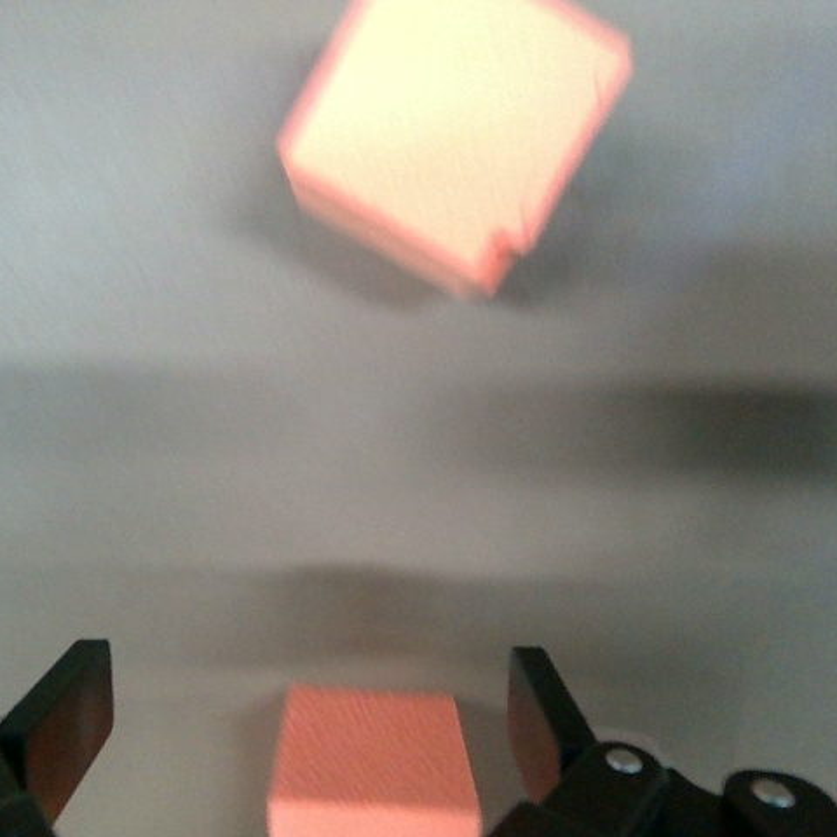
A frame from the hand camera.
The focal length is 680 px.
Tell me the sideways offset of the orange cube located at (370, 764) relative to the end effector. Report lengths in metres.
Right by 0.015 m
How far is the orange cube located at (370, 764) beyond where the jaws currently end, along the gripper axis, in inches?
Roughly 1.7 in
